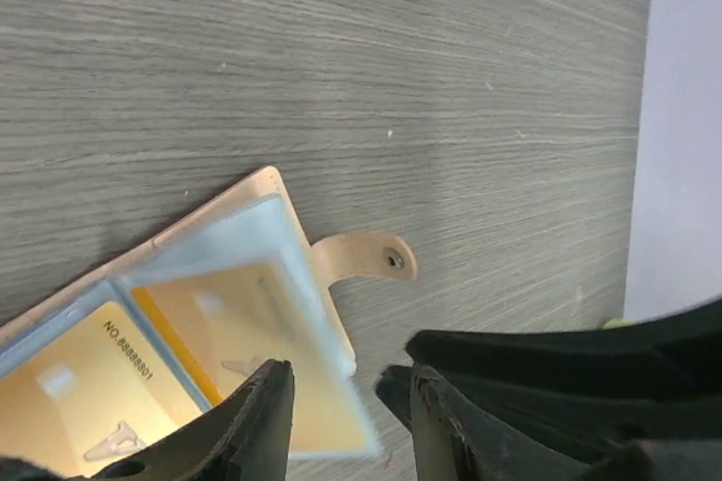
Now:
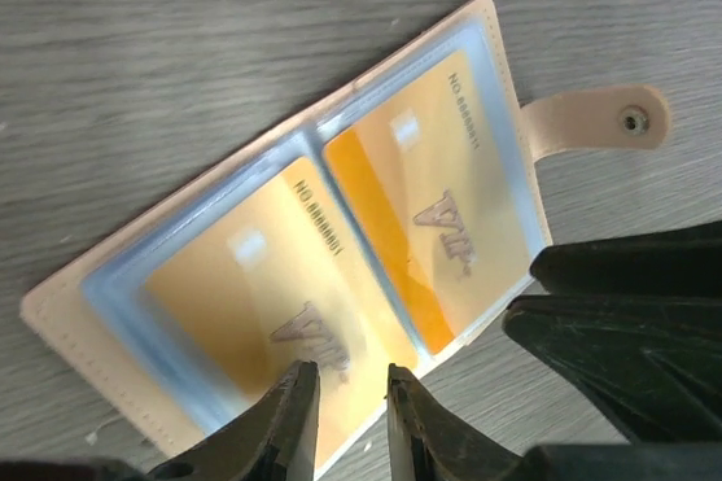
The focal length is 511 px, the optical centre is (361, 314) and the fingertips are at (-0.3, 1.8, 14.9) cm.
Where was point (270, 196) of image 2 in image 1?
[77, 336]
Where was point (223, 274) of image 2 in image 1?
[32, 406]
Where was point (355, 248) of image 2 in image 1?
[168, 371]
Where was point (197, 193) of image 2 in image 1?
[0, 341]
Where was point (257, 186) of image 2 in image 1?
[64, 329]
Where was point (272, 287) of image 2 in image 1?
[84, 413]
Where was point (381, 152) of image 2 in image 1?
[185, 296]
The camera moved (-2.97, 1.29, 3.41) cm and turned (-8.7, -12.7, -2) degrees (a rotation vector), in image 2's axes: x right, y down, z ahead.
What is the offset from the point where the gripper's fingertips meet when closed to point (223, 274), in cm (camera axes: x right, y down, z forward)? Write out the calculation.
In image 1: (32, 406)
Lens distortion: too large to triangulate
Depth by eye ≈ 13.5 cm
Right of the camera = (x − centre x) × depth ÷ focal length = (223 − 361) × 13.5 ÷ 511 = -3.6 cm
Down from the camera = (y − centre y) × depth ÷ focal length = (274 − 314) × 13.5 ÷ 511 = -1.1 cm
Offset = (right, down, depth) − fingertips = (-3.6, -1.1, 13.5) − (-0.3, 1.8, 14.9) = (-3.3, -2.9, -1.4) cm
Between the fingers? no
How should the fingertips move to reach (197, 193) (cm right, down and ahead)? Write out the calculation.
In image 1: (0, 341)
Lens distortion: small
Corrected for the turn = (0, 341) rotated by (8.7, 12.7, 2) degrees = (148, 255)
Shift in y = 255 − 193 = 62 px
Pixels from centre = 255 − 314 = -59 px
Depth = (focal length × move down − pixels from centre × move ahead) ÷ shift = (511 × 1.29 − (-59) × 3.41) ÷ 62 = (659.19 − (-201.19)) ÷ 62 = 860.38 ÷ 62 = 13.9 cm
Right of the camera = (x − centre x) × depth ÷ focal length = (197 − 361) × 13.9 ÷ 511 = -4.5 cm
Down from the camera = (y − centre y) × depth ÷ focal length = (193 − 314) × 13.9 ÷ 511 = -3.3 cm
Offset = (right, down, depth) − fingertips = (-4.5, -3.3, 13.9) − (-0.3, 1.8, 14.9) = (-4.2, -5.1, -1.0) cm
Between the fingers? no
